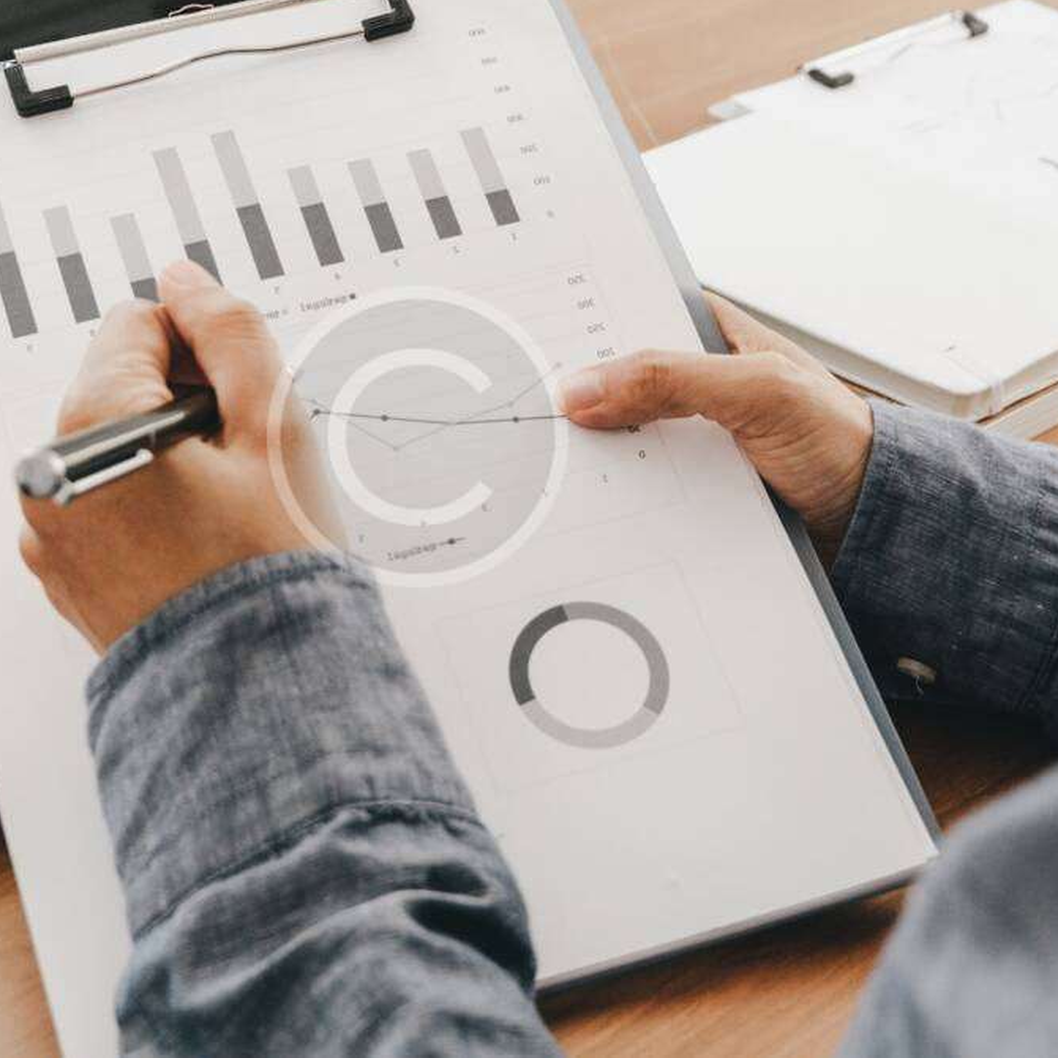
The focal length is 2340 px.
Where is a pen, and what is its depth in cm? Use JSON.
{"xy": [116, 447], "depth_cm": 60.9}
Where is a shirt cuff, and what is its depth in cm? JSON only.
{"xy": [256, 724], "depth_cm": 59.5}
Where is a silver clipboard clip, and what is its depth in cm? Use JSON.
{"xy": [191, 19], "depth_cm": 74.7}
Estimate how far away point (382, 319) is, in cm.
71.2
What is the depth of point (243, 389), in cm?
66.0
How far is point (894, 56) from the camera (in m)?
1.057
